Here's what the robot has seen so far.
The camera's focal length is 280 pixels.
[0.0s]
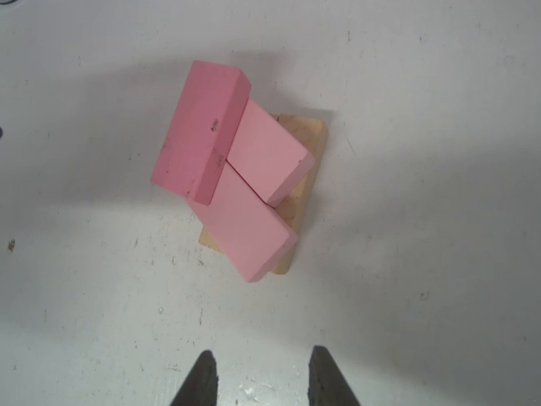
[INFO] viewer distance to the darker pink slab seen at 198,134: 13.2 centimetres
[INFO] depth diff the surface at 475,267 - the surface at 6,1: -14.8 centimetres
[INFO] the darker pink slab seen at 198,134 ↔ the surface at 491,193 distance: 13.0 centimetres
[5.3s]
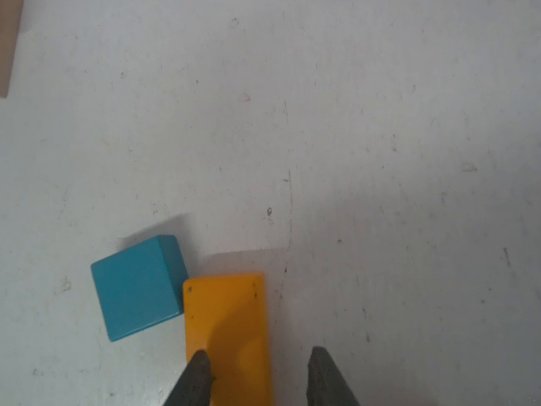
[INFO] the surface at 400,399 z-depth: 10.3 centimetres
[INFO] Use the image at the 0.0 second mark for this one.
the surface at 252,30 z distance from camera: 17.7 centimetres
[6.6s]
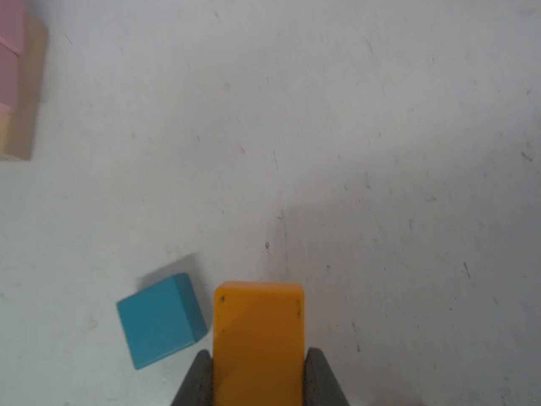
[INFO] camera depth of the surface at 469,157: 13.0 centimetres
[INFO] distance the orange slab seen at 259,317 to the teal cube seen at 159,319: 5.3 centimetres
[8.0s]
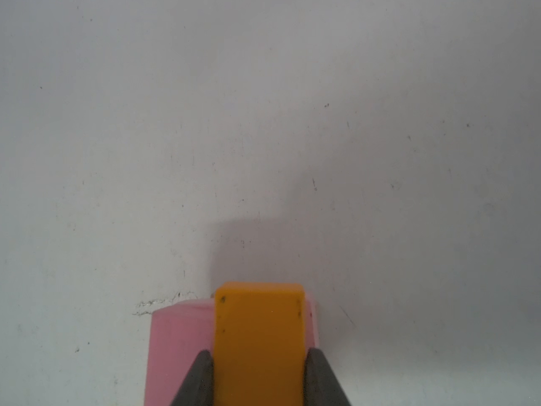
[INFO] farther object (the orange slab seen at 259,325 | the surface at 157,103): the surface at 157,103
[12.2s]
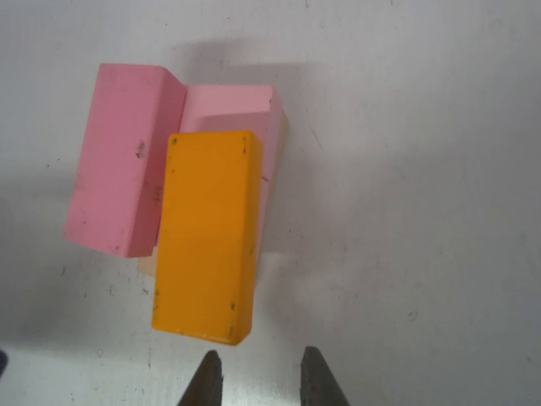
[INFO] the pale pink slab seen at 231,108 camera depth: 10.0 centimetres
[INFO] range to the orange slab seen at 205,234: 8.4 centimetres
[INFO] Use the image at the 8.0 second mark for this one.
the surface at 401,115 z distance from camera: 13.9 centimetres
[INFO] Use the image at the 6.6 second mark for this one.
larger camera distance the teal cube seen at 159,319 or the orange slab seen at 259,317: the teal cube
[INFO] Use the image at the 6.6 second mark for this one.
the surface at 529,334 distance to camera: 11.9 centimetres
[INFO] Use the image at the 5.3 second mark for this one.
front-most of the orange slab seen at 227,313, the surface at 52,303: the orange slab seen at 227,313
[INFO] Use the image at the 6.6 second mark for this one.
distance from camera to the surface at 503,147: 12.9 centimetres
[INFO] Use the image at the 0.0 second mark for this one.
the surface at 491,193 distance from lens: 12.9 centimetres
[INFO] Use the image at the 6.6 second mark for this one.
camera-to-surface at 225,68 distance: 14.4 centimetres
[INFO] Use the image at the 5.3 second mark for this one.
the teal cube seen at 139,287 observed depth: 9.8 centimetres
